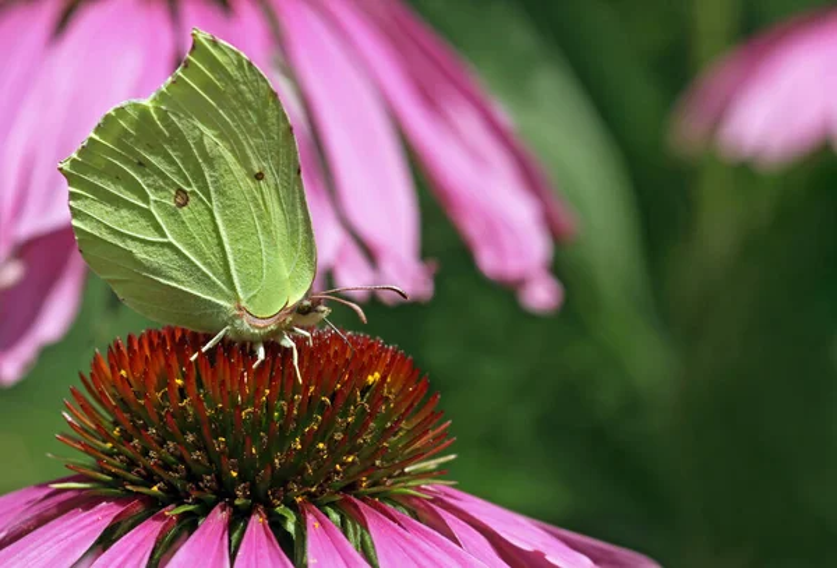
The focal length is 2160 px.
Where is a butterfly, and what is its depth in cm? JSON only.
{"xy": [204, 205], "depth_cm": 21.9}
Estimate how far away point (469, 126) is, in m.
0.288
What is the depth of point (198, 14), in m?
0.263
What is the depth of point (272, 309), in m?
0.219
